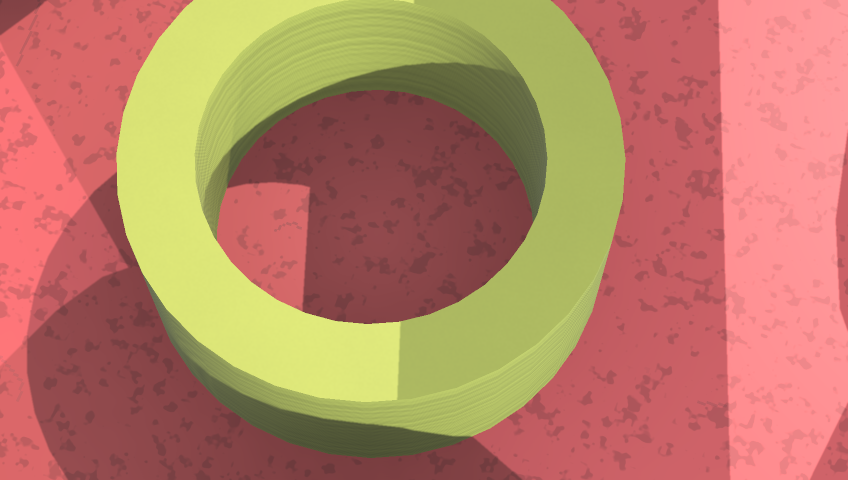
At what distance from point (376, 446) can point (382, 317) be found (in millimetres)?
35

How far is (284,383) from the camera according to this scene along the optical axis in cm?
38.7

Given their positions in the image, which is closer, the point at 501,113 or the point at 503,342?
the point at 503,342

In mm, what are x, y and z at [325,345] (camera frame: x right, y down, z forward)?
(-20, 22, 390)

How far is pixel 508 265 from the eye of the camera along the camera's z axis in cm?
39.6

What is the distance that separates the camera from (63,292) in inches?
17.50

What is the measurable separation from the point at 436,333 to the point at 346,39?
82mm

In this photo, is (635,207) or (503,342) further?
(635,207)

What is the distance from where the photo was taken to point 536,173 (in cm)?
43.2

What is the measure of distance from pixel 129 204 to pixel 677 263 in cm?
13.2

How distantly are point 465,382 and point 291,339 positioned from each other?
1.47 inches

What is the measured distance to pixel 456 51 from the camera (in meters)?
0.432

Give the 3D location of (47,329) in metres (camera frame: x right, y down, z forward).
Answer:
(-0.088, 0.021, 0.441)

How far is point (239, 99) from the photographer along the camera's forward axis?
0.430 m

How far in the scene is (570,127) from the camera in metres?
0.407

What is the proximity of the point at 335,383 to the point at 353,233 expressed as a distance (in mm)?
70

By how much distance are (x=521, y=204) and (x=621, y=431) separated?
60 mm

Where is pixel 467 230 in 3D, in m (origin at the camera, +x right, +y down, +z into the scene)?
(0.010, -0.002, 0.450)

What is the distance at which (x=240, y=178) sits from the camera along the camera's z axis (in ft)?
1.492

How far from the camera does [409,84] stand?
1.503 ft
